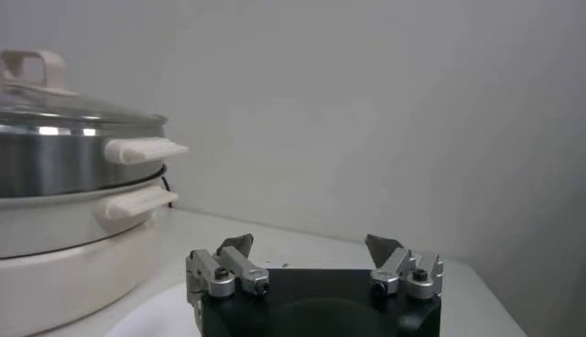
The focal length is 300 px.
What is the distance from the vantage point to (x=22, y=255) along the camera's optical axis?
0.278 meters

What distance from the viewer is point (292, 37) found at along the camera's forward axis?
584mm

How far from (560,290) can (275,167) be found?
58.9 centimetres

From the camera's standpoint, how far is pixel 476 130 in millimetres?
537

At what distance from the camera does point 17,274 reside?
27.6 centimetres

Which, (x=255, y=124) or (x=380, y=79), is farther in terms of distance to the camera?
(x=255, y=124)

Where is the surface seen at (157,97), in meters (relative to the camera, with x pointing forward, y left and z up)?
(0.671, 0.309, 0.165)

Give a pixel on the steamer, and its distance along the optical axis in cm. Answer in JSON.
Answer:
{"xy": [64, 160], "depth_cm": 27.7}

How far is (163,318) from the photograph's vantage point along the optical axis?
319 mm

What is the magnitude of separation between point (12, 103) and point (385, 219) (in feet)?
1.840

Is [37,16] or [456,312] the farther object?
[37,16]

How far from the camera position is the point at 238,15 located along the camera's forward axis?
60.5cm

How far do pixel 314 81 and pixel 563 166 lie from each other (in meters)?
0.463

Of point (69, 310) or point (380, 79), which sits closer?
point (69, 310)

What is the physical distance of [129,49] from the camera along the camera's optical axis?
66.6cm

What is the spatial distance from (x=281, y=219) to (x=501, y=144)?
1.430 feet

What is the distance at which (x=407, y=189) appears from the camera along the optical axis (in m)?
0.579

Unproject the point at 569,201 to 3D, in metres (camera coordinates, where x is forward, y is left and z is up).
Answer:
(0.532, -0.482, -0.053)
